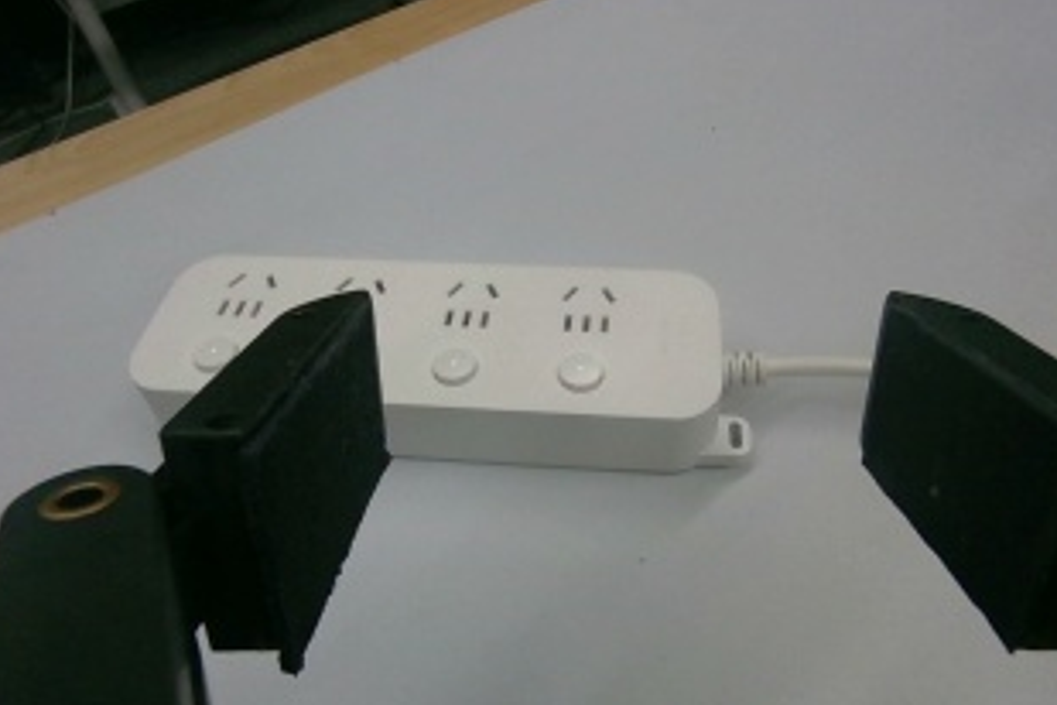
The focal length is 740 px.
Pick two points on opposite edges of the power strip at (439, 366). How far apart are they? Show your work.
Actual span ≈ 7.2 cm
Edges: (436, 456), (443, 264)
Apparent span = √((443 - 436)² + (456 - 264)²) = 192 px
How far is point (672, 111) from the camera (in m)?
0.398
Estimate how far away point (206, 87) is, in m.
0.468
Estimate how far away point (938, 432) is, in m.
0.093
